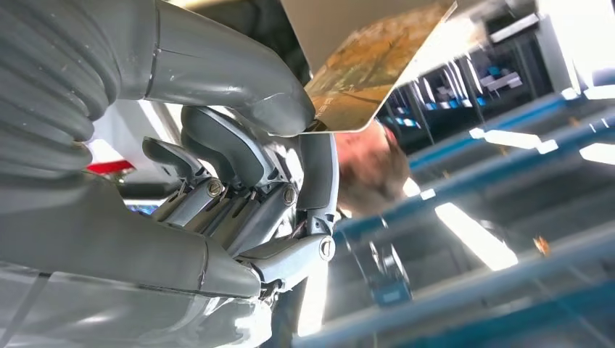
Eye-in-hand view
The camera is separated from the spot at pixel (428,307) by 2.30 m.
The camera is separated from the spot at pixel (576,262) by 2.12 m.
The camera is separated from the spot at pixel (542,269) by 2.15 m.
